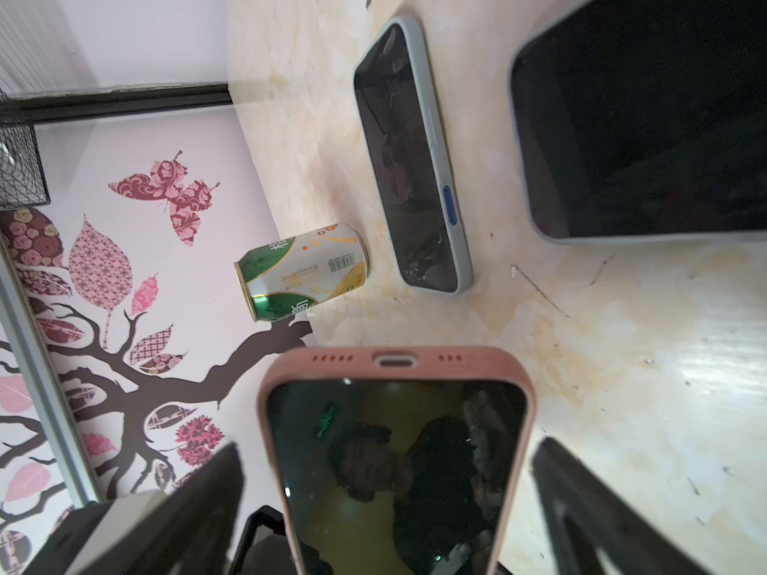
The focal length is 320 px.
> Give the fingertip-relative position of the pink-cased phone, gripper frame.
It needs 0.019 meters left, 0.032 meters up and 0.001 meters forward.
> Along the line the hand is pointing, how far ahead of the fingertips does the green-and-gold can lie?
Estimated 0.195 meters.
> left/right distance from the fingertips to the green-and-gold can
Looks like 0.068 meters left.
